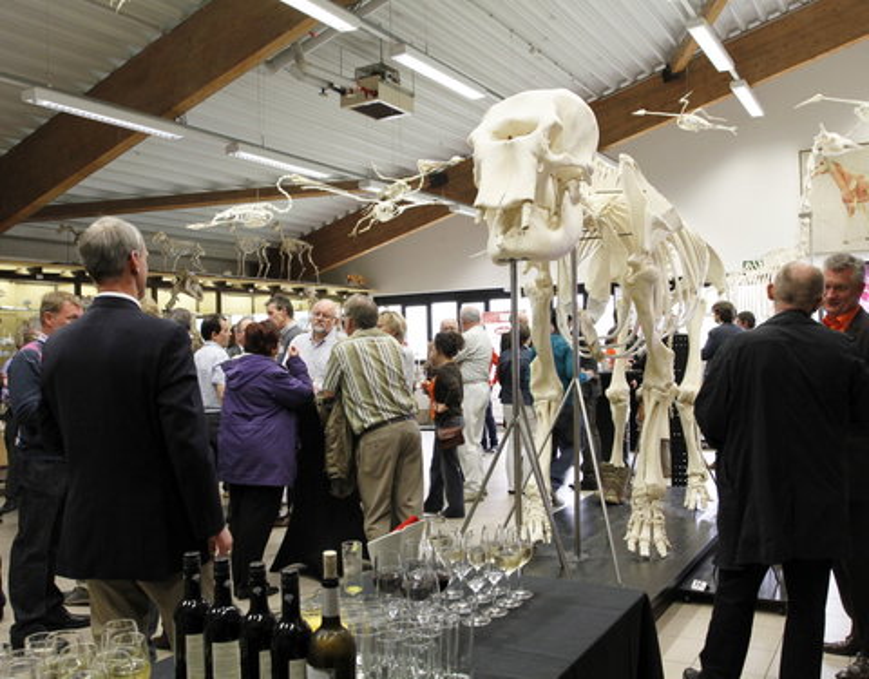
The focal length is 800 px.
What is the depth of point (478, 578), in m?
1.97
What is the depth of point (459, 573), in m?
1.95
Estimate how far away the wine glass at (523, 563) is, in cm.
212.9
